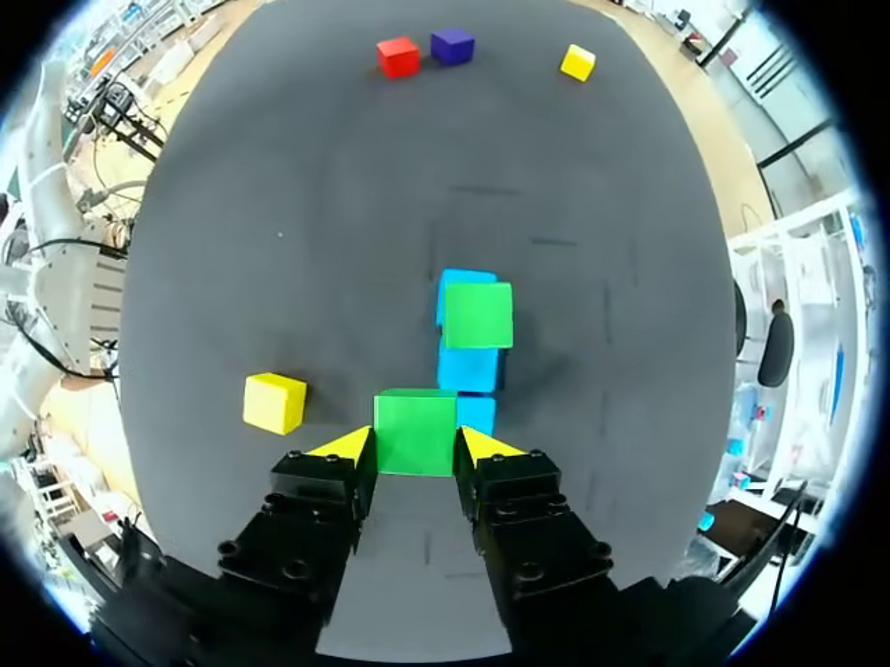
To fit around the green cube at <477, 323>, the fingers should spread 31 mm.
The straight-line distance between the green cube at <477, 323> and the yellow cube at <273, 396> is 122 mm.
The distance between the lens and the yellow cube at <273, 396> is 152 mm.
